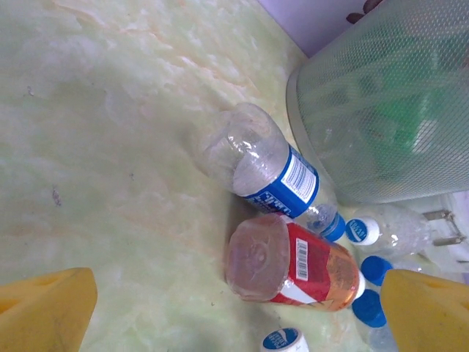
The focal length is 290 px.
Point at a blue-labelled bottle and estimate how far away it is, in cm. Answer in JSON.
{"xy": [246, 154], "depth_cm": 19.2}
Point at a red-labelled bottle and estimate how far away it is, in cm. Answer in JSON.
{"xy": [277, 263], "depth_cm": 18.0}
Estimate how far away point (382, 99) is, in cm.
26.1
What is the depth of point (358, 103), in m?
0.277
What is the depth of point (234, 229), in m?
0.231
